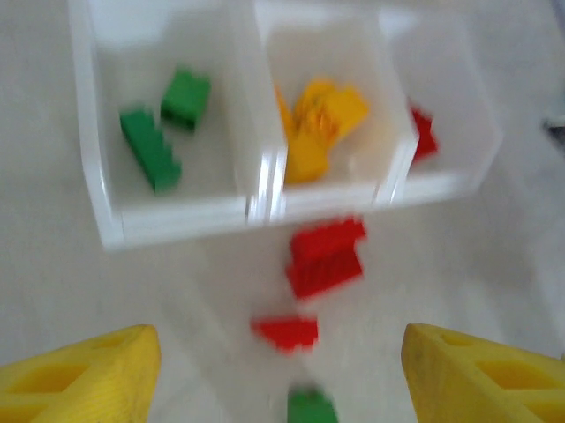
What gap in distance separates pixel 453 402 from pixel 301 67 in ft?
1.171

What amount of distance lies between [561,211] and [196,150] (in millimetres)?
473

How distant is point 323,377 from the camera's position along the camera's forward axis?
294 mm

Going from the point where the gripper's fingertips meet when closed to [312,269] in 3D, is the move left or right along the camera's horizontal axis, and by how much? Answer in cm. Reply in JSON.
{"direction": "right", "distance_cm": 2.9}

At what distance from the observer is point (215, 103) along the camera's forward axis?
327mm

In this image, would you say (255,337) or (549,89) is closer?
(255,337)

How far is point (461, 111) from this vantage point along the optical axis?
36.5 centimetres

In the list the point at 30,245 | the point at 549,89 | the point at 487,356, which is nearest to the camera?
the point at 487,356

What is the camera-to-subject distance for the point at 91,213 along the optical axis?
27.0cm

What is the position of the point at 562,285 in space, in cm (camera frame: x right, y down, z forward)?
(34.8, 8.8, 41.8)

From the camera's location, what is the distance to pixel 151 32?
280mm

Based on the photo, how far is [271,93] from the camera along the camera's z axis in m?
0.257

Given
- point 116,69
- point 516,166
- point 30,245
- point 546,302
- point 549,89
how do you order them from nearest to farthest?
1. point 30,245
2. point 116,69
3. point 546,302
4. point 516,166
5. point 549,89

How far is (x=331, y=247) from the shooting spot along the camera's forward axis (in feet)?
0.967

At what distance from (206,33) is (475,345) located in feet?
0.990

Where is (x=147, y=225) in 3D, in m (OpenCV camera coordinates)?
(-0.091, 0.009, 0.243)

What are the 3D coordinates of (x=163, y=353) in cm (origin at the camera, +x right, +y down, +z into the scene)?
(-8.6, 10.7, 26.0)

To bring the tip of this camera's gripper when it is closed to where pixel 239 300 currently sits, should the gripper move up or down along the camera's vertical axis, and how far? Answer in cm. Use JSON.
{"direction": "down", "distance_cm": 3.8}

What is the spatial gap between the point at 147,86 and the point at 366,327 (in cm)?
29.7

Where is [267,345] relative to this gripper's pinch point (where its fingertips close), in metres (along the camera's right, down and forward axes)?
(-0.009, 0.075, 0.194)

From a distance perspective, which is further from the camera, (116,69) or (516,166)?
(516,166)

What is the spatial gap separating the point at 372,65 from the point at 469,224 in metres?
0.217

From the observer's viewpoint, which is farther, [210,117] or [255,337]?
[210,117]

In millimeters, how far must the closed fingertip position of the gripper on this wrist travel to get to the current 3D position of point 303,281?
198

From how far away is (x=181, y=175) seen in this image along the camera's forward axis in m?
0.299

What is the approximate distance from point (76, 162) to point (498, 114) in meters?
0.509

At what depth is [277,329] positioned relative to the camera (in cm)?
26.1
